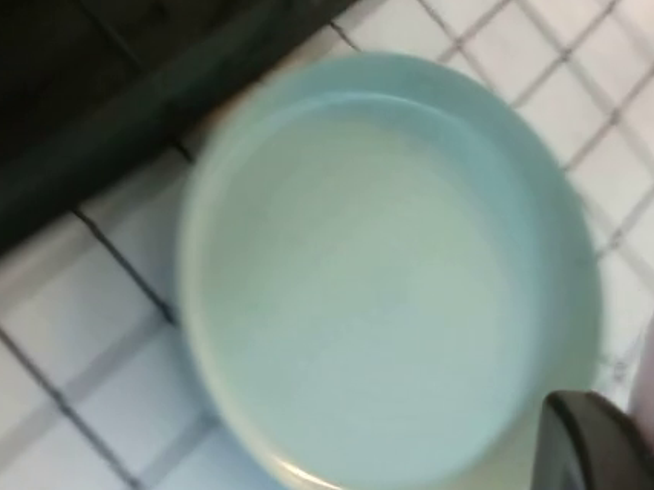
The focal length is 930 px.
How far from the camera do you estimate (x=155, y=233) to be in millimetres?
336

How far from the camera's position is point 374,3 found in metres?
0.420

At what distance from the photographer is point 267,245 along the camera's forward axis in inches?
13.77

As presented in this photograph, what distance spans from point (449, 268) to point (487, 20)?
13.6 centimetres

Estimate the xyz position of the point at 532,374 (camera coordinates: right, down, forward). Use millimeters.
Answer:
(83, 53, 387)

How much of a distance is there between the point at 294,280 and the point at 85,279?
0.259ft

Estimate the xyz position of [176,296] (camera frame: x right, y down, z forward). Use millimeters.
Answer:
(-54, 18, 331)

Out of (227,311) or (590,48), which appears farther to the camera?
(590,48)

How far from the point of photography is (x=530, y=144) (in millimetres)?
400

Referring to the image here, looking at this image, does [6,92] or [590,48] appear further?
[590,48]

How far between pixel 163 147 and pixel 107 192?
29 mm

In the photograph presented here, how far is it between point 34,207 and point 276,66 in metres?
0.129

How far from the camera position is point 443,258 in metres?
0.389

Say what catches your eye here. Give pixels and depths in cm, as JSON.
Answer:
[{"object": "mint plate", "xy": [388, 287], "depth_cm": 37.2}]

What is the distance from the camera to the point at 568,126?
1.500 ft

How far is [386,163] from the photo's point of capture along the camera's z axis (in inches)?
15.28

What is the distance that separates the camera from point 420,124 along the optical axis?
39.7 centimetres
